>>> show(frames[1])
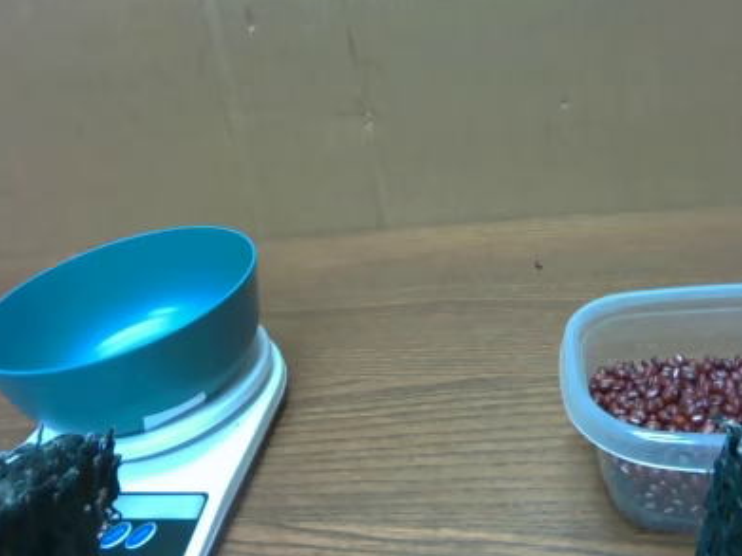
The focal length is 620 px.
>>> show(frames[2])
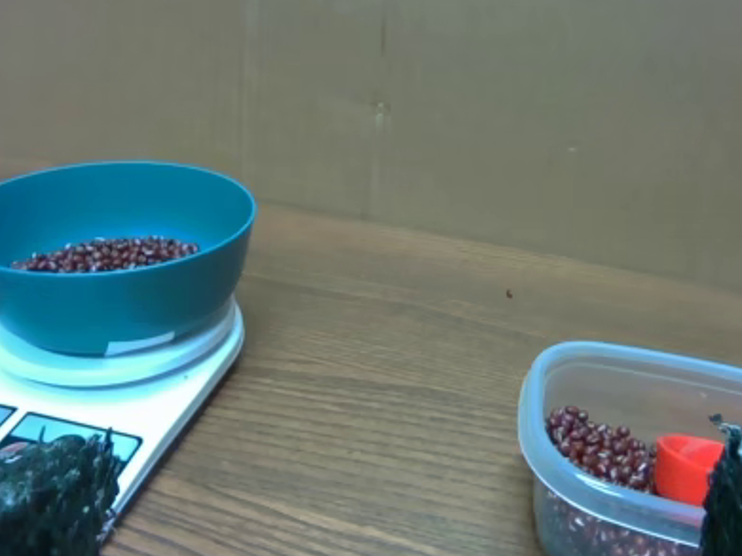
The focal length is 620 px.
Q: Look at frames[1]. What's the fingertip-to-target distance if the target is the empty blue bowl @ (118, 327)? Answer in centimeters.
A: Around 40.5 cm to the empty blue bowl @ (118, 327).
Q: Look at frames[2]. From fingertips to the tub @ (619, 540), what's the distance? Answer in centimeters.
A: About 20.0 cm straight-line.
